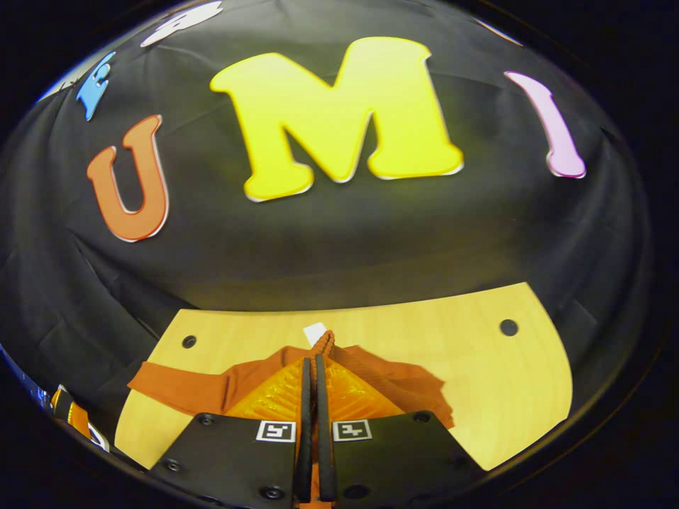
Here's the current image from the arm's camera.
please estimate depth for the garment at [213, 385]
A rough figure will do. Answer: about 39 cm
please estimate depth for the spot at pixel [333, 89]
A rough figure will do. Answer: about 27 cm
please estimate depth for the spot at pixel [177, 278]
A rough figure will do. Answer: about 49 cm
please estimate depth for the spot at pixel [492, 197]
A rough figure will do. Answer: about 37 cm
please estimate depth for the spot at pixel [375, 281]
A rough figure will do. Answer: about 51 cm
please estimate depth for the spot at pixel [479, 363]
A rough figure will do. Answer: about 36 cm
